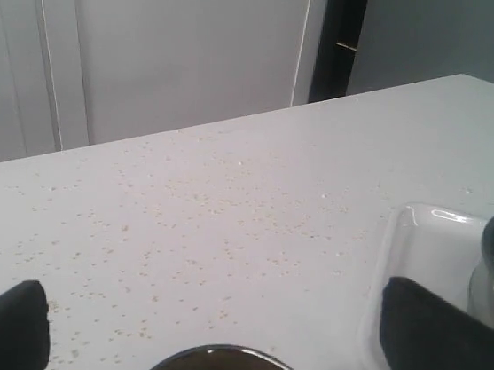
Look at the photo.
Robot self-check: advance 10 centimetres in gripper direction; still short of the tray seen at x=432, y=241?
yes
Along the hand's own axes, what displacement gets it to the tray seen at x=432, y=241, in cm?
16.6 centimetres to the right, then 7.8 centimetres down, then 19.5 centimetres forward
